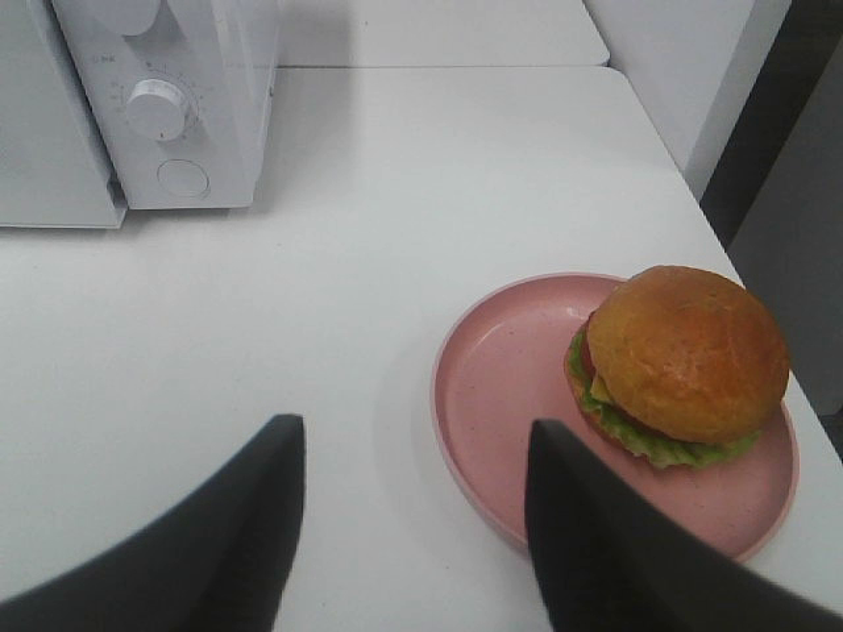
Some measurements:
Does the TCP fall short of the shallow round pink plate near column 495, row 394 after 400 mm along its heading? Return JSON. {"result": false}
What is the Euclidean distance from the gripper fingertips to the burger near column 679, row 364 in millimetres? No need to be exact. Return JSON. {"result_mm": 248}
Figure out whether the shallow round pink plate near column 495, row 394 lies left or right of the hand. Return JSON. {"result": "right"}
